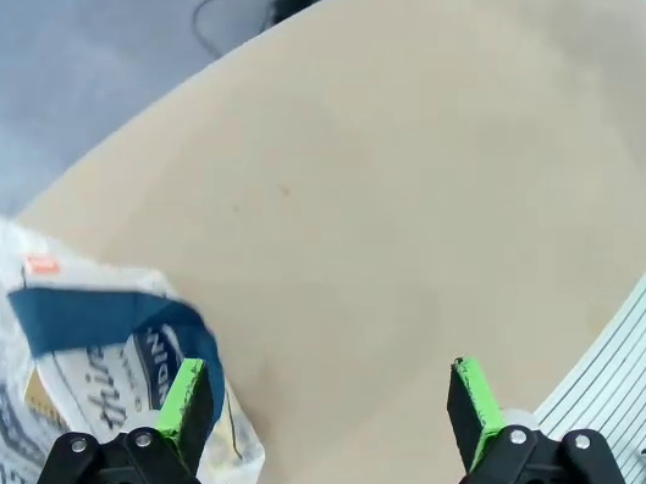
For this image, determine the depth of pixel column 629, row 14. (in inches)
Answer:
23.2 inches
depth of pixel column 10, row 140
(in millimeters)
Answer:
1370 millimeters
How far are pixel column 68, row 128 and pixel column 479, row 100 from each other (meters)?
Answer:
1.429 meters
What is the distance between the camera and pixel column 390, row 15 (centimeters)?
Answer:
54.9 centimeters
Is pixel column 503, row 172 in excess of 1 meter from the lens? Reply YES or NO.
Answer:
NO
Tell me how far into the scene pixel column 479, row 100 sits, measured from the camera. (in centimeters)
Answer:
53.4 centimeters
